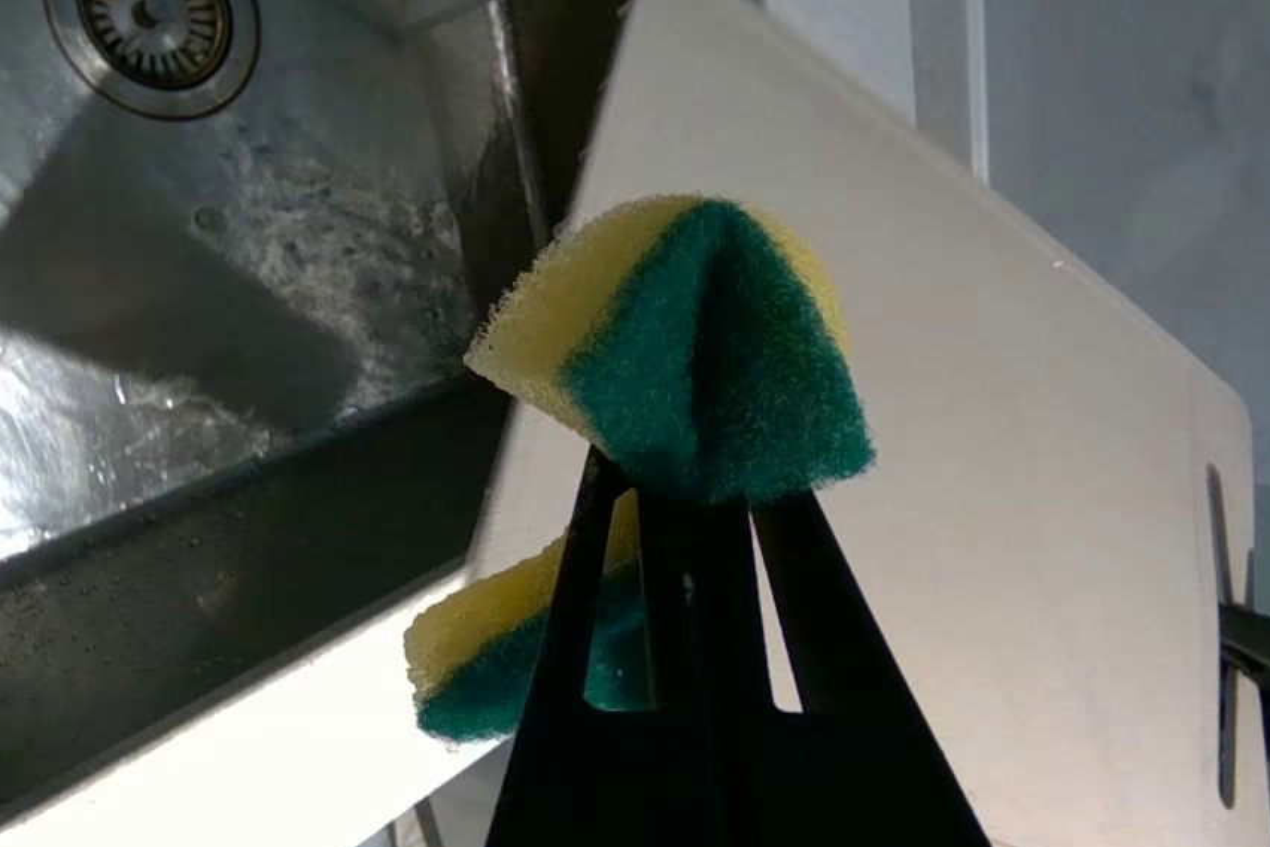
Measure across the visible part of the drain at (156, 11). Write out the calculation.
Real size ≈ 11.0 cm
Opposite edges: (48, 11), (255, 11)
Size in the image = 255 - 48 = 207 px
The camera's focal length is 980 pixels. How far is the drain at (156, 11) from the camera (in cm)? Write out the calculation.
Distance = focal length · real size / size in the image = 980 · 11.0 / 207 = 52.1 cm
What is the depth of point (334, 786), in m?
0.431
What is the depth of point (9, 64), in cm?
48.8
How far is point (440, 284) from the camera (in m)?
0.680
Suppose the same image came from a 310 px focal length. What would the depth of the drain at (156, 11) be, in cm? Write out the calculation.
Distance = focal length · real size / size in the image = 310 · 11.0 / 207 = 16.5 cm
